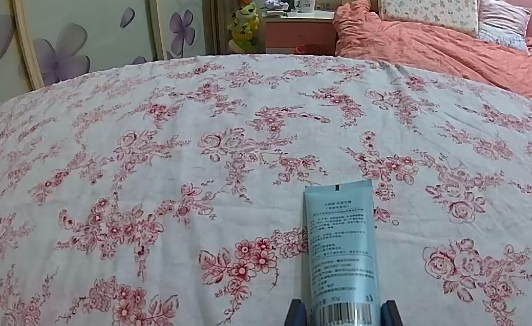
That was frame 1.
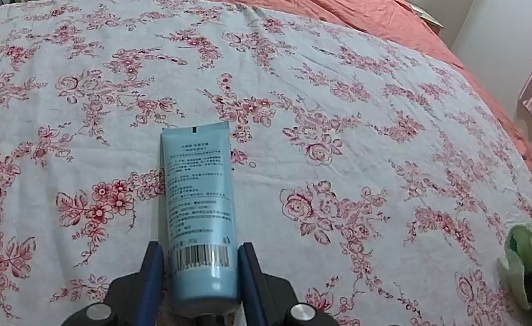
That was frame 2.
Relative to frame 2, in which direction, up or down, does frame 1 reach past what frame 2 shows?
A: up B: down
A
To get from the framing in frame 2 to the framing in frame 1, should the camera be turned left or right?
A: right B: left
B
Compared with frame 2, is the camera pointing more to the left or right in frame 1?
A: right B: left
B
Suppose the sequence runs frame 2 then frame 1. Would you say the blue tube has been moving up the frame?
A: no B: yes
A
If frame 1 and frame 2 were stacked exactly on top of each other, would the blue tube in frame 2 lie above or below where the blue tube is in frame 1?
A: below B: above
B
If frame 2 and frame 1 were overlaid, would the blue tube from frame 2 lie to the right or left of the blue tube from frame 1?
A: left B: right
A
